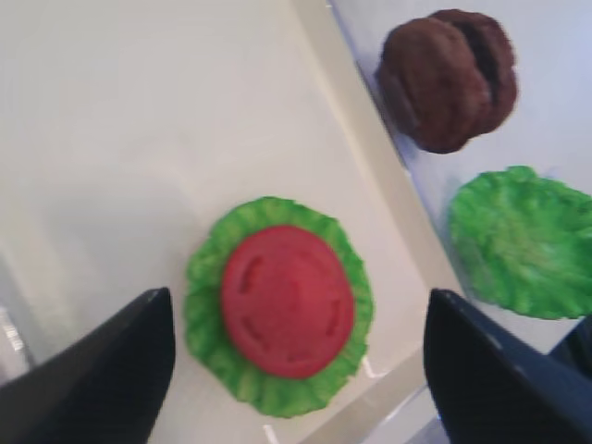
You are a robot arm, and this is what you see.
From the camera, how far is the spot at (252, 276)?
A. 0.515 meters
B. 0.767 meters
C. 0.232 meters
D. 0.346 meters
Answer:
C
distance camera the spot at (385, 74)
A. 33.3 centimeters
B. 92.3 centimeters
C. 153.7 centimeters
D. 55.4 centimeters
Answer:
A
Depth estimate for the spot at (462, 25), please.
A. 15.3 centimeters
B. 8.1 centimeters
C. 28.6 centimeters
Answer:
C
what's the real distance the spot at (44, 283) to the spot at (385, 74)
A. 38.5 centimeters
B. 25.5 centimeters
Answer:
B
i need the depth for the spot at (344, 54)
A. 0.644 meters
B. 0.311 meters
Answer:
B
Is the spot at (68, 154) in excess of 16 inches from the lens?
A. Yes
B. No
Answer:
B
